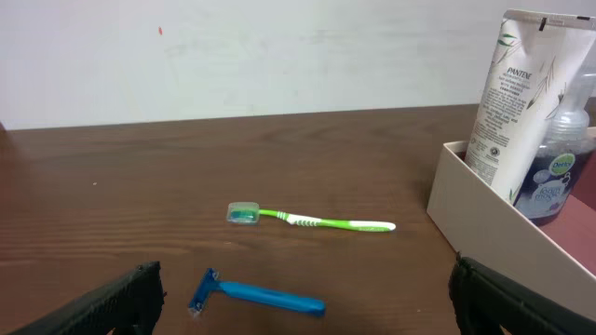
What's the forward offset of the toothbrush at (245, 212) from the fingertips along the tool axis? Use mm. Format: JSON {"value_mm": 218}
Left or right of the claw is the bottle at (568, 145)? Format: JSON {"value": "right"}
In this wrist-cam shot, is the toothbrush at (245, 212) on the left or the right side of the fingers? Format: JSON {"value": "left"}
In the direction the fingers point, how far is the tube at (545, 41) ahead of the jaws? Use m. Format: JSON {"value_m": 0.159}
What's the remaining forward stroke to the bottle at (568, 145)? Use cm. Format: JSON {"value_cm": 18.0}
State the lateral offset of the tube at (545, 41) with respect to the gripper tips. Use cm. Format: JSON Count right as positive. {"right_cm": 17.3}
